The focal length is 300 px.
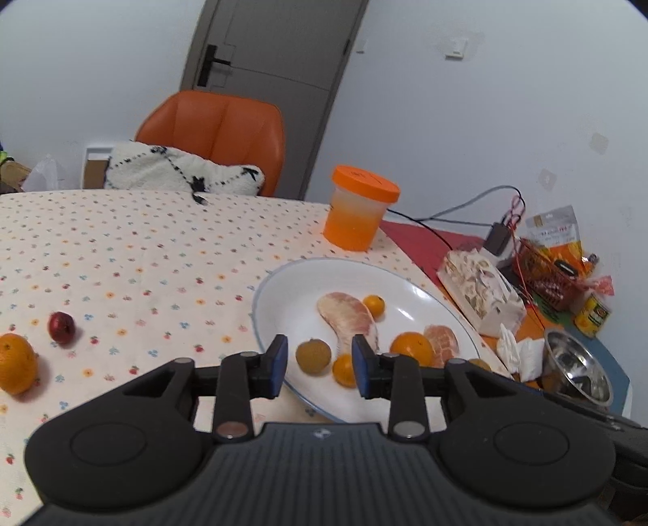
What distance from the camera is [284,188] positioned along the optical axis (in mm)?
1819

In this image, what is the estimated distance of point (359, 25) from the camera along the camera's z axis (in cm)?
132.7

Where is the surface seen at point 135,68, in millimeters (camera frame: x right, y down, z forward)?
(-931, -1012, 1032)

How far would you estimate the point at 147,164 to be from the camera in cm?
66.9

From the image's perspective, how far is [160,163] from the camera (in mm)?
685

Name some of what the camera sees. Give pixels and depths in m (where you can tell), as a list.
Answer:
- red fruit [62, 327]
- steel bowl [579, 372]
- tissue pack [482, 291]: 0.349 m
- white plate [284, 291]: 0.264 m
- brown round fruit [313, 356]: 0.213 m
- orange-lidded jar [361, 206]: 0.405 m

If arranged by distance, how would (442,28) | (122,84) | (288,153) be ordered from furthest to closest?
(288,153)
(122,84)
(442,28)

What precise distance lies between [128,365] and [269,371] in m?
0.144

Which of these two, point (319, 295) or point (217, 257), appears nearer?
point (319, 295)

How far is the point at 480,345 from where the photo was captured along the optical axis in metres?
0.309

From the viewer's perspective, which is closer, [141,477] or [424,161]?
[141,477]

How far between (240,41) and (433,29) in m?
0.946

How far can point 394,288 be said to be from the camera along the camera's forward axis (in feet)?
1.047

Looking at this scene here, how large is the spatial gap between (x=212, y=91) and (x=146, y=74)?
38.1 cm

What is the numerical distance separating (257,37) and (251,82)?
263mm

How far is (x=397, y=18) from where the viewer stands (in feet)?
3.508

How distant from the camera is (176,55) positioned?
1.097 metres

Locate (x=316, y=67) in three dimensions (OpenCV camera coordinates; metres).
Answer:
(-0.033, -1.151, 1.429)
